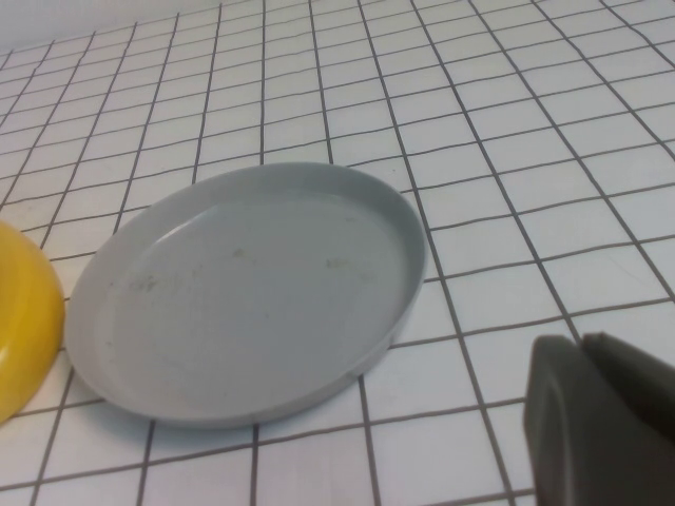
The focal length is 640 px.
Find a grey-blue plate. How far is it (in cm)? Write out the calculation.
Location: (249, 289)
Endpoints: (66, 342), (425, 253)
Span in pixels = sqrt((425 - 66)**2 + (342 - 253)**2) = 370 px
Physical span ~ 18.5 cm
Depth = focal length * physical span / span in pixels = 640 * 18.5 / 370 = 32.0 cm
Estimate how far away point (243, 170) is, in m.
0.40
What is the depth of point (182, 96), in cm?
56.0
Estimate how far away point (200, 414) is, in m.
0.29
